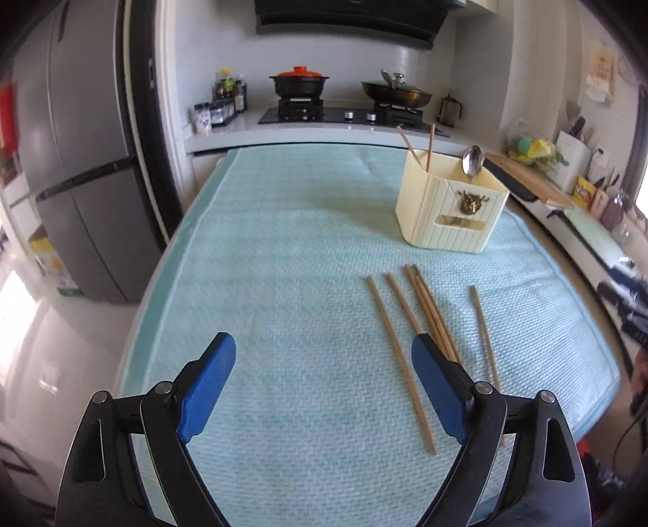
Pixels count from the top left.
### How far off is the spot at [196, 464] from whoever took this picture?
150 mm

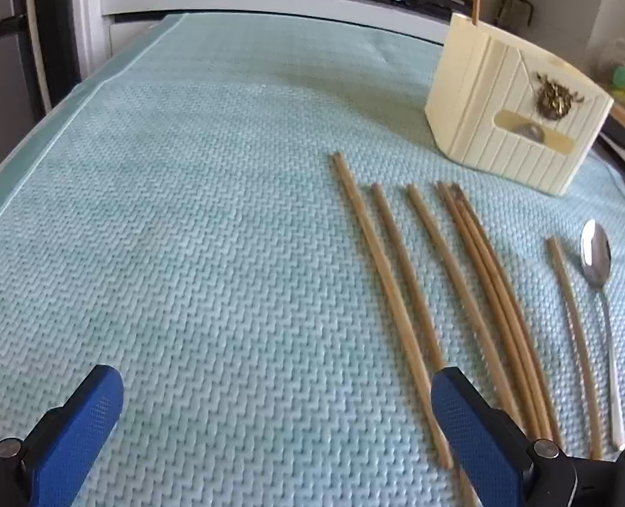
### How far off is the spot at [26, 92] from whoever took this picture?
619 mm

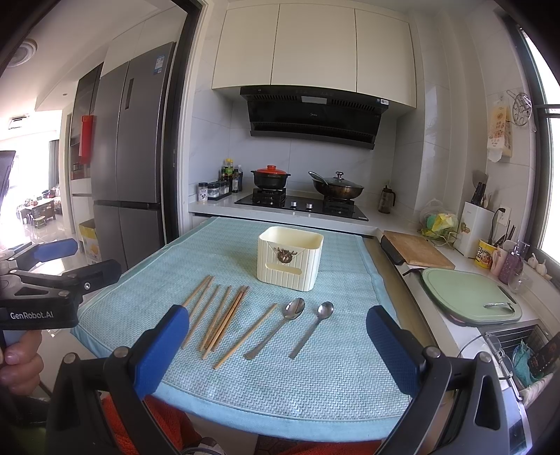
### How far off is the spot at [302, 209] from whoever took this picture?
1150 mm

